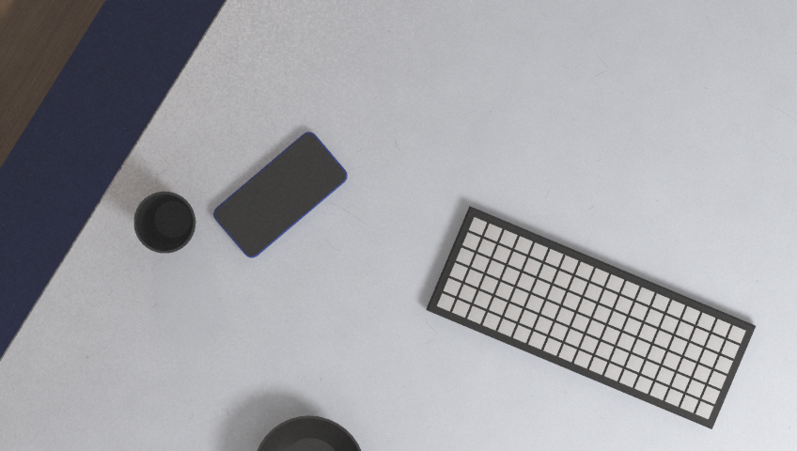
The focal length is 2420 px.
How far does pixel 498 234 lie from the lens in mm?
2784

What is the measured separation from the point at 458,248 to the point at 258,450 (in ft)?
1.067

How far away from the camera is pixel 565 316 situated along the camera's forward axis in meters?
2.787

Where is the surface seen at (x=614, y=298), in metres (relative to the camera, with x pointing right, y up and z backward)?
(0.248, -0.084, -2.786)

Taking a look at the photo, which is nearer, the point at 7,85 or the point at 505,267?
the point at 505,267

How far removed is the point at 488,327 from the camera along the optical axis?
278.8 centimetres

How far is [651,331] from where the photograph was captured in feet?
9.147

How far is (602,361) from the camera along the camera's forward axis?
9.151ft

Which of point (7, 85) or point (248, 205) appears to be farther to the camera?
point (7, 85)

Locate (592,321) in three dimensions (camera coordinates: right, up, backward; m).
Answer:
(0.223, -0.111, -2.788)

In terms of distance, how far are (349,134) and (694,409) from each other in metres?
0.508

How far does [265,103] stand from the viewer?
279.5 cm

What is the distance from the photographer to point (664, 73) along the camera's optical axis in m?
2.793

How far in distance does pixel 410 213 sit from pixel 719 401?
0.417 metres

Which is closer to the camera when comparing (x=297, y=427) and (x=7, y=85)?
(x=297, y=427)

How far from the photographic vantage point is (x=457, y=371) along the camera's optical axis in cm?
280.7

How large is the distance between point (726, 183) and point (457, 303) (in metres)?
0.340
